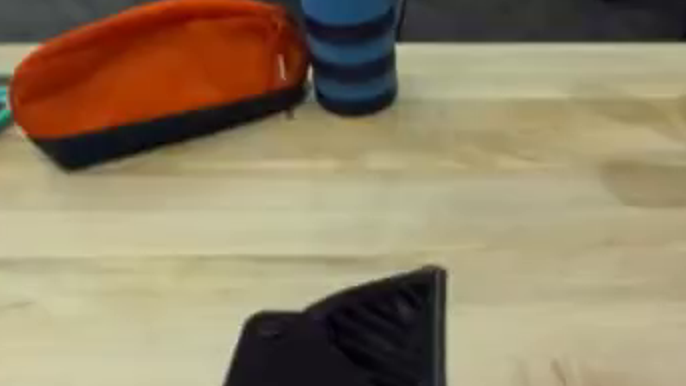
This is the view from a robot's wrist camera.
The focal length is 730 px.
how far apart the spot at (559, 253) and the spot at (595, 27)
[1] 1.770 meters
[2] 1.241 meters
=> [1] 1.770 meters
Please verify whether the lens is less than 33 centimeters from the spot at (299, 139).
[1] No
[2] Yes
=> [1] No
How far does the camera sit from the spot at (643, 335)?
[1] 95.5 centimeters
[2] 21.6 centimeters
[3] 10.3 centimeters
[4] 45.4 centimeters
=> [4] 45.4 centimeters
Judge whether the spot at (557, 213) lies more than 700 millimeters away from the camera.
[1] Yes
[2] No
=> [2] No
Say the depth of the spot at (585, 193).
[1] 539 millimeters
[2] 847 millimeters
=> [1] 539 millimeters
